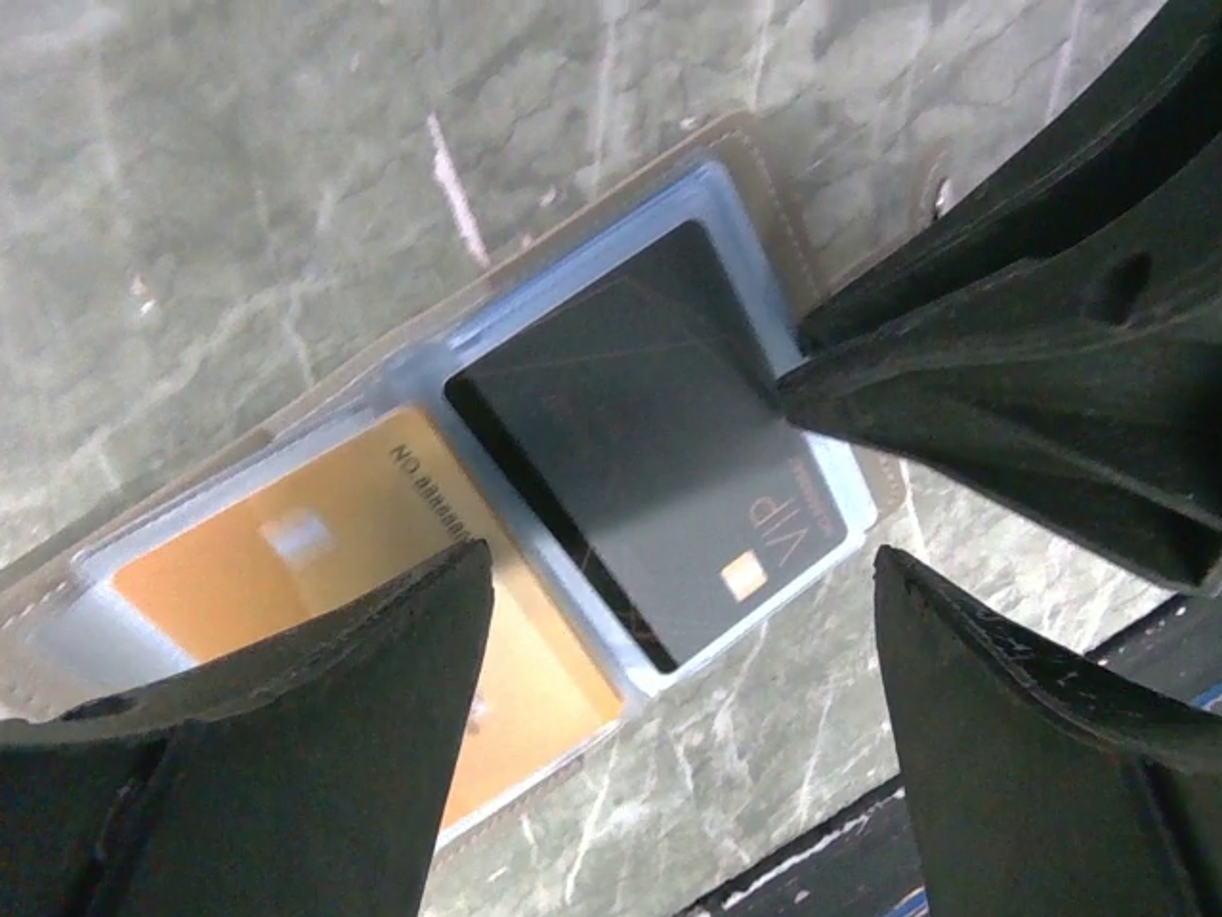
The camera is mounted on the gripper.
(1) Tell me the width of the black VIP card near 623,415 in the real world. Report lengths in m.
Solution: 0.053 meters
(2) How far from the camera would you say the orange credit card near 279,558 is in m?
Solution: 0.143 meters
(3) Please give distance of the black VIP card near 623,415 from the orange credit card near 279,558. Report lengths in m.
Solution: 0.065 meters
